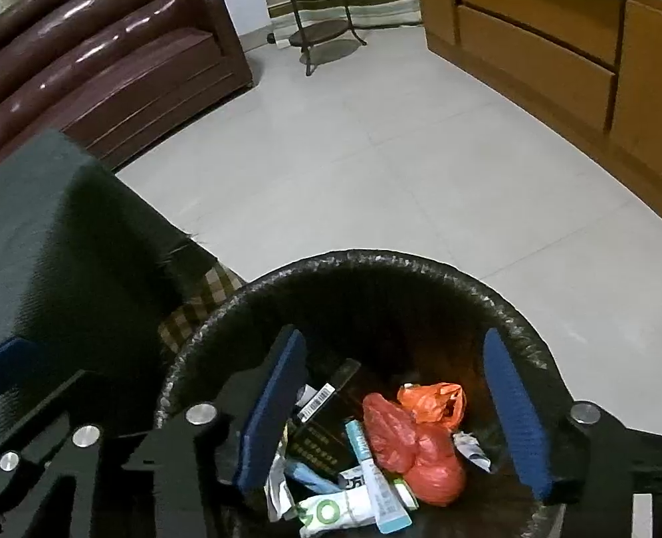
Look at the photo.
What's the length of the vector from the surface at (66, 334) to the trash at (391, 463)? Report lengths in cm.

23.2 cm

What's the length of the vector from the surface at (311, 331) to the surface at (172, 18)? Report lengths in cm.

199.0 cm

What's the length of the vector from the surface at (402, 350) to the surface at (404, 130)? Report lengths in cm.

101.2 cm

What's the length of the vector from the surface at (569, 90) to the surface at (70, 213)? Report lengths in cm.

104.0 cm

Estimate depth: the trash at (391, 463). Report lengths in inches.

10.5 in

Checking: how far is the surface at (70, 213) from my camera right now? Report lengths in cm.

26.0 cm

